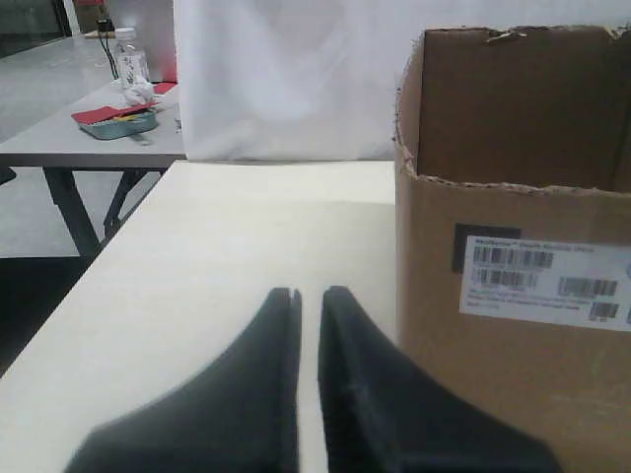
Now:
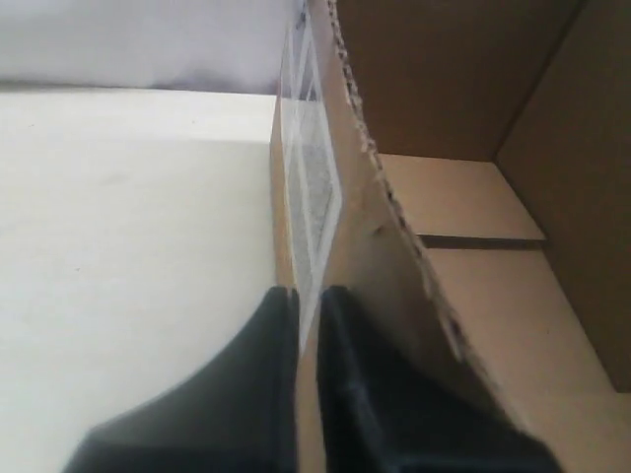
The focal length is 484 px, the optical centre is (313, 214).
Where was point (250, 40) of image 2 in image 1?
hidden
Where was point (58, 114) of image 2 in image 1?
[305, 174]
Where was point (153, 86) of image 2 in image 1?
[358, 158]
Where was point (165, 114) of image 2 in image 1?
[367, 172]
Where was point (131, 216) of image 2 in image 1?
[351, 218]
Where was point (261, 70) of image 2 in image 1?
hidden
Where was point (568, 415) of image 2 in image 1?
out of view
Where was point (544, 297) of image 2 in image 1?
out of view
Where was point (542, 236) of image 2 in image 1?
out of view
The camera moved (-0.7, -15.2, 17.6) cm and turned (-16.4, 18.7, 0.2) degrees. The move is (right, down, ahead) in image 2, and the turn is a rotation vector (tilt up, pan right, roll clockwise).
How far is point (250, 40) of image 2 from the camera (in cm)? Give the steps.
In image 1: hidden, so can't triangulate
Depth ≈ 44.1 cm
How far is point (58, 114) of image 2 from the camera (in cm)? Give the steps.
In image 1: (305, 174)
Lens distortion: small
Without the rotation = (305, 174) rotated by (16.4, -18.7, -0.2) degrees = (132, 18)
Disparity in y = 18 - 114 = -96 px
Pixels from centre = 18 - 214 = -196 px
Depth = (focal length · move down - pixels from centre · move ahead) / disparity = (484 · (-15.2) - (-196) · 17.6) / (-96) = (-7356.8 - (-3449.6)) / (-96) = -3907.2 / (-96) = 40.7 cm
